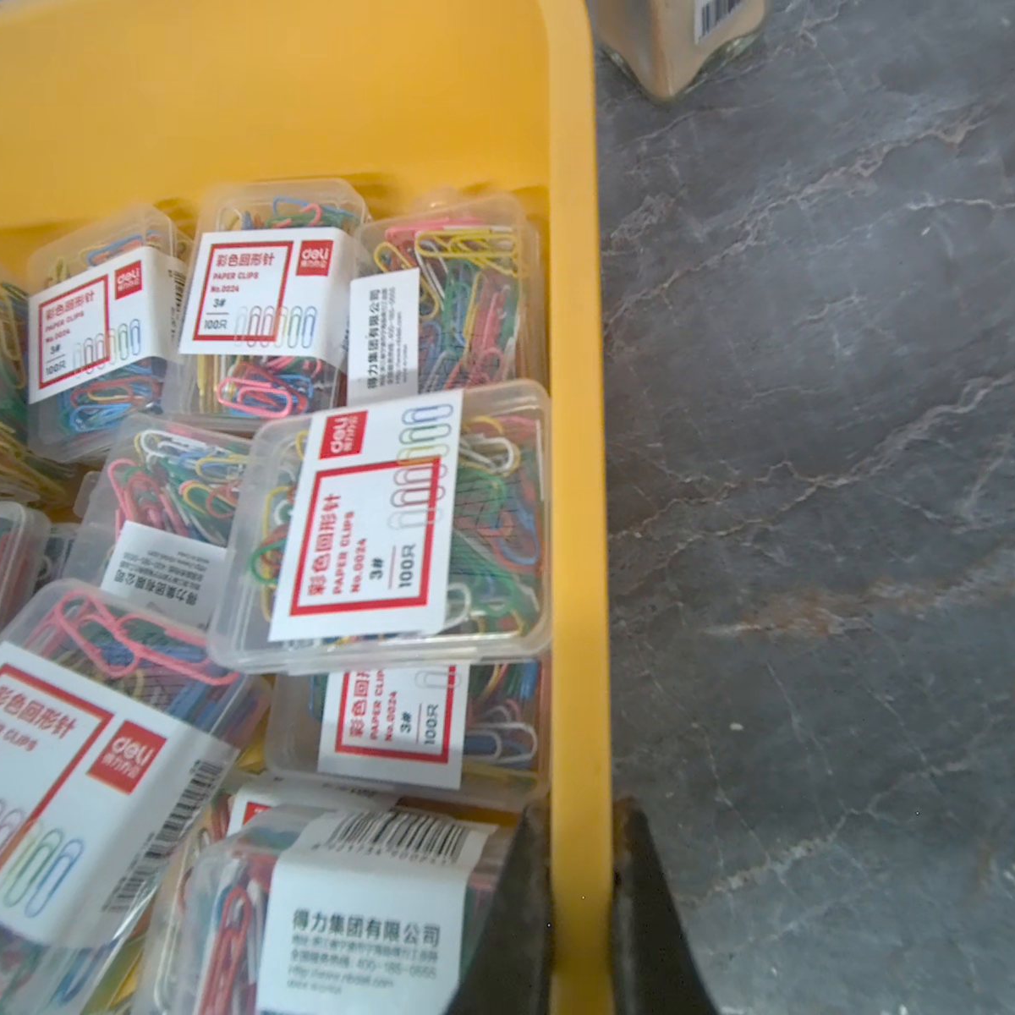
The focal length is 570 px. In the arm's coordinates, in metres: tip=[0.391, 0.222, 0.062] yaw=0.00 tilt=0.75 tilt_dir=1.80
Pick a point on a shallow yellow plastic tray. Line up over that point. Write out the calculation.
Shallow yellow plastic tray: at (19, 117)
Where the gripper would land: (584, 830)
Gap right in the picture ≈ -0.157 m
Gap up in the picture ≈ 0.159 m
Picture right, in the arm's axes = (cos(yaw), sin(yaw)) = (cos(0.00), sin(0.00)) = (1.000, 0.000)
Picture up, in the arm's axes = (-sin(yaw), cos(yaw)) = (0.000, 1.000)
Move = gap right × picture right + gap up × picture up = -0.157 × (1.000, 0.000) + 0.159 × (0.000, 1.000) = (-0.157, 0.159) m
New position = tip + move = (0.391, 0.222) + (-0.157, 0.159) = (0.234, 0.381) m
Distance to move = √((-0.157)² + 0.159²) = 0.223 m
Lined up already (within 0.02 m)? 0.223 ≥ 0.02, so no
